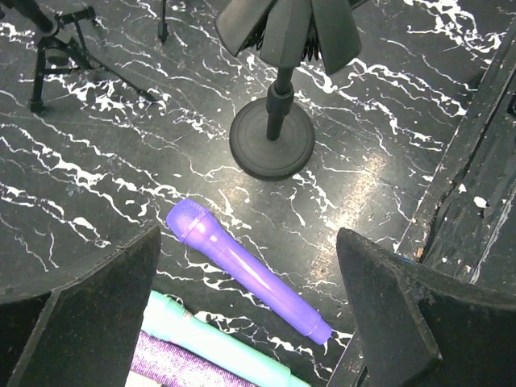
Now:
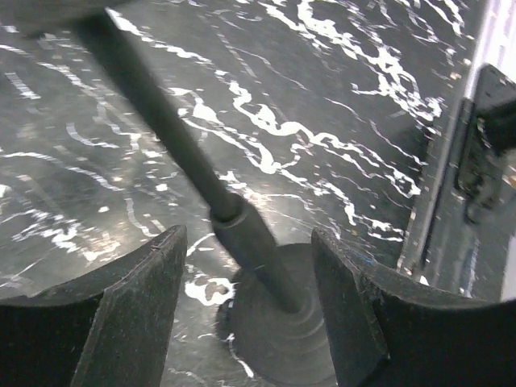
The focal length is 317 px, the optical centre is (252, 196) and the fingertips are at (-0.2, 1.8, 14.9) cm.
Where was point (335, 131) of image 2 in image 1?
[387, 63]
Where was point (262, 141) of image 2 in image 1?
[325, 70]
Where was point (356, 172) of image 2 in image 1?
[403, 94]
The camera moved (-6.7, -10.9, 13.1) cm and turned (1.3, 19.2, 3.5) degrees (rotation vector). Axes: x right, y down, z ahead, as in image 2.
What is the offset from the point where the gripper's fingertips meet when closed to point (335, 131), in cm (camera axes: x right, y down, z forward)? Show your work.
Match in image 1: (387, 63)
Lens distortion: small
Corrected for the turn = (387, 63) rotated by (-1.3, -19.2, -3.5) degrees = (266, 77)
Parallax in x = 266 − 335 = -69 px
Pixels from centre = 266 − 252 = 14 px
Depth = (focal length × move right − pixels from centre × move ahead) / parallax = (317 × (-6.7) − 14 × 13.1) / (-69) = (-2123.9 − 183.4) / (-69) = -2307.3 / (-69) = 33.4 cm
Right of the camera = (x − centre x) × depth / focal length = (335 − 252) × 33.4 / 317 = 8.7 cm
Down from the camera = (y − centre y) × depth / focal length = (131 − 196) × 33.4 / 317 = -6.8 cm
From the fingertips = (right, down, depth) − fingertips = (8.7, -6.8, 33.4) − (-0.2, 1.8, 14.9) = (8.9, -8.6, 18.5) cm
Is that point where the fingertips would close? no
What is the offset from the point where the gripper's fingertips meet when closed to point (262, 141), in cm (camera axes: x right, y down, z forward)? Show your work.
Match in image 1: (325, 70)
Lens distortion: small
Corrected for the turn = (325, 70) rotated by (-1.3, -19.2, -3.5) degrees = (210, 79)
Parallax in y = 79 − 141 = -62 px
Pixels from centre = 79 − 196 = -117 px
Depth = (focal length × move down − pixels from centre × move ahead) / parallax = (317 × (-10.9) − (-117) × 13.1) / (-62) = (-3455.3 − (-1532.7)) / (-62) = -1922.6 / (-62) = 31.0 cm
Right of the camera = (x − centre x) × depth / focal length = (262 − 252) × 31.0 / 317 = 1.0 cm
Down from the camera = (y − centre y) × depth / focal length = (141 − 196) × 31.0 / 317 = -5.4 cm
From the fingertips = (right, down, depth) − fingertips = (1.0, -5.4, 31.0) − (-0.2, 1.8, 14.9) = (1.2, -7.2, 16.1) cm
Is that point where the fingertips would close? no
